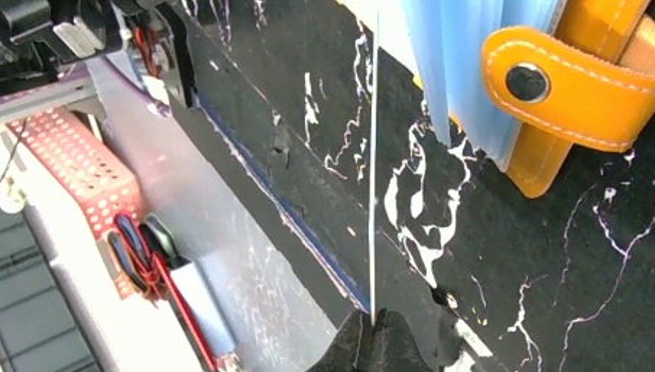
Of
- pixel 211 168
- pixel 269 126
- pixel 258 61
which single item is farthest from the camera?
pixel 211 168

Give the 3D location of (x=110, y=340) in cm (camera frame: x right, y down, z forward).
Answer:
(-80.9, 58.7, 242.7)

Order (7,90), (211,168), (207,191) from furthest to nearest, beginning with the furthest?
(207,191)
(211,168)
(7,90)

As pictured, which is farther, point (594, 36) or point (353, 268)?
point (353, 268)

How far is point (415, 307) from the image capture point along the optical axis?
282 millimetres

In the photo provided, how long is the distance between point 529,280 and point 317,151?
0.139 metres

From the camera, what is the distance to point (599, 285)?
171 millimetres

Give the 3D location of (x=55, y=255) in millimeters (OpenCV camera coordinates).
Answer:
(-1124, 298, 2754)

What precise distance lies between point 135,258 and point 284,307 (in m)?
0.384

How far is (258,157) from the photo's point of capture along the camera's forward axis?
39.6 centimetres

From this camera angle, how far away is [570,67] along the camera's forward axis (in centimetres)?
12.1

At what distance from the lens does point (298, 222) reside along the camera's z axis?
378mm

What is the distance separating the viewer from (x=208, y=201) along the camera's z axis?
0.552m

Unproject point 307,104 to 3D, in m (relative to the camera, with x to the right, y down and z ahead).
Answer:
(-0.008, -0.037, 0.298)

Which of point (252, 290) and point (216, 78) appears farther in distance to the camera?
point (252, 290)

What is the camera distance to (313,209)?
13.73 inches

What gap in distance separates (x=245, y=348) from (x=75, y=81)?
39.8cm

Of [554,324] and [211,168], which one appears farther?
[211,168]

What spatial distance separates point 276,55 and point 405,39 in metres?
0.116

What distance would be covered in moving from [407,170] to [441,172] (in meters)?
0.023

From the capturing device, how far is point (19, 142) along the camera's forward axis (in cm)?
89.7

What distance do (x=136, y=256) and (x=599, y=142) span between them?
28.97 inches

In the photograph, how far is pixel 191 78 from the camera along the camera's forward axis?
451 millimetres
